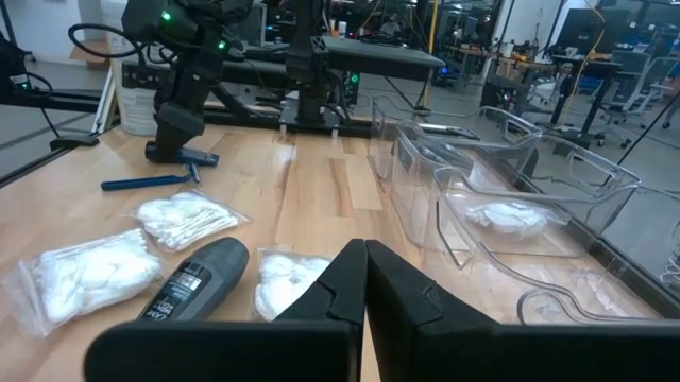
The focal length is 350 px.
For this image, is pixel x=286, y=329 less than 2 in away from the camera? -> yes
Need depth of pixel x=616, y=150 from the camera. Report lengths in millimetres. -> It's 4169 mm away.
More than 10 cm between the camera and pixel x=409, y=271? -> no
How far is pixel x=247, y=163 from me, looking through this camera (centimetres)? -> I'd estimate 55.2 cm.
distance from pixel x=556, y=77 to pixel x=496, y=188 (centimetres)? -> About 500.9 cm.
